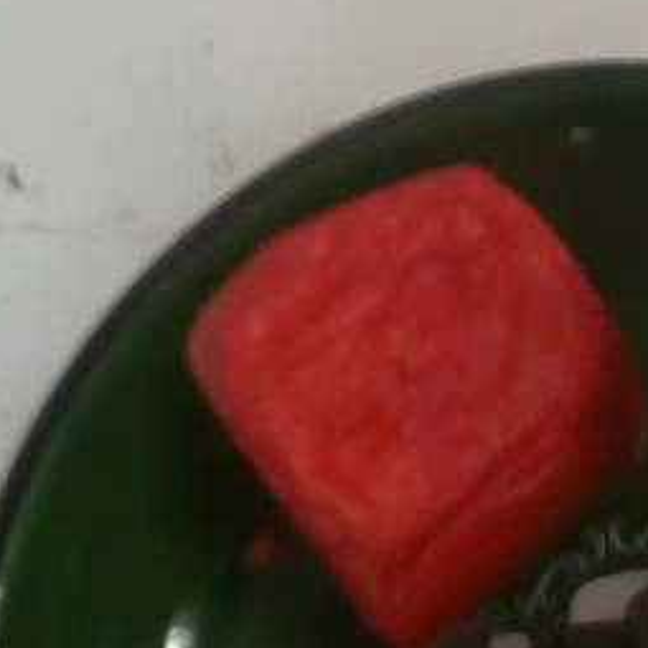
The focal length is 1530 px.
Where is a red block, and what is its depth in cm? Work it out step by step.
Location: (412, 364)
Endpoints: (310, 222), (547, 546)
Size in the image = sqrt((547 - 310)^2 + (546 - 222)^2) = 401 px
Actual size ≈ 6.4 cm
Distance = focal length * actual size / size in the image = 1530 * 6.4 / 401 = 24.4 cm
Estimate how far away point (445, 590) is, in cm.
23.7
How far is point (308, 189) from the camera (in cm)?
27.3
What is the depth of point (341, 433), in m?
0.229
